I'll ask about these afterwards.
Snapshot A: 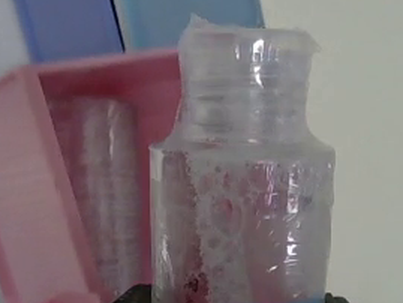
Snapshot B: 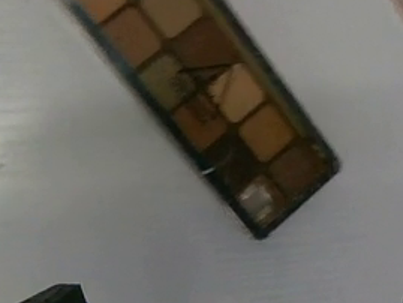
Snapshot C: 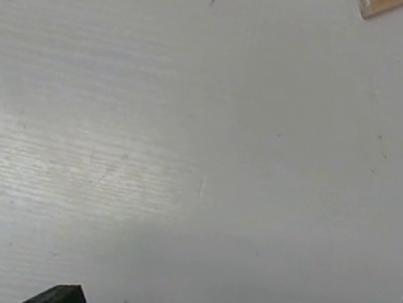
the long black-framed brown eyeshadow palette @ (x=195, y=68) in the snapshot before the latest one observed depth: 242 millimetres
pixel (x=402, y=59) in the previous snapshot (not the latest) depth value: 271 millimetres
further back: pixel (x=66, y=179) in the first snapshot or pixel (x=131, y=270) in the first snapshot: Pixel (x=131, y=270) in the first snapshot
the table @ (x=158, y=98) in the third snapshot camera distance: 349 millimetres
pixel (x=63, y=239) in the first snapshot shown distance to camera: 160 millimetres
